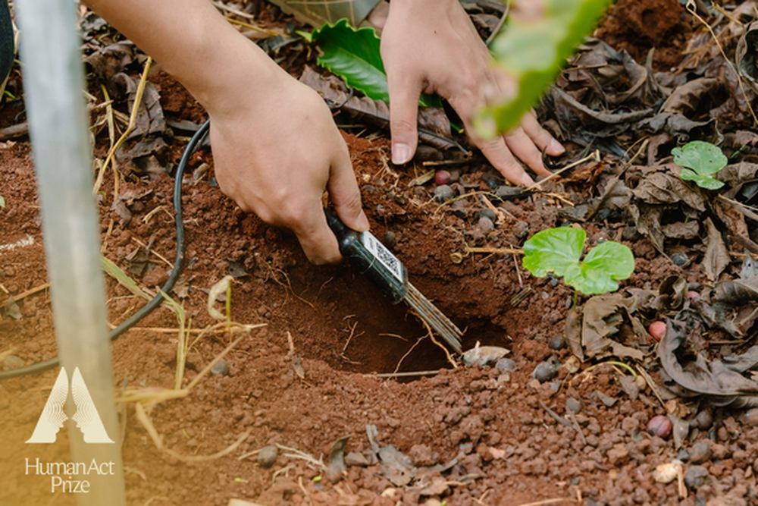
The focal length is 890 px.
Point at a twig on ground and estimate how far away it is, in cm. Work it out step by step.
Pixel: (124, 135)
Edge pixels: (95, 194), (151, 59)
Apparent span = sqrt((151 - 95)^2 + (194 - 59)^2) = 146 px
True span ≈ 10.3 cm
Depth = focal length * true span / apparent span = 890 * 10.3 / 146 = 62.8 cm
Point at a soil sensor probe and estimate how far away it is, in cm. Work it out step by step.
Pixel: (390, 278)
Edge pixels: (324, 211), (460, 344)
Apparent span = sqrt((460 - 324)^2 + (344 - 211)^2) = 190 px
True span ≈ 12.2 cm
Depth = focal length * true span / apparent span = 890 * 12.2 / 190 = 57.1 cm
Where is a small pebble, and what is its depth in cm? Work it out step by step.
Pixel: (483, 355)
Edge pixels: (461, 359), (509, 351)
Apparent span = sqrt((509 - 461)^2 + (359 - 351)^2) = 49 px
True span ≈ 3.0 cm
Depth = focal length * true span / apparent span = 890 * 3.0 / 49 = 54.5 cm
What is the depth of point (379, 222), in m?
0.613
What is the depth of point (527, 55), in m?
0.274
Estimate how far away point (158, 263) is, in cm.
56.1
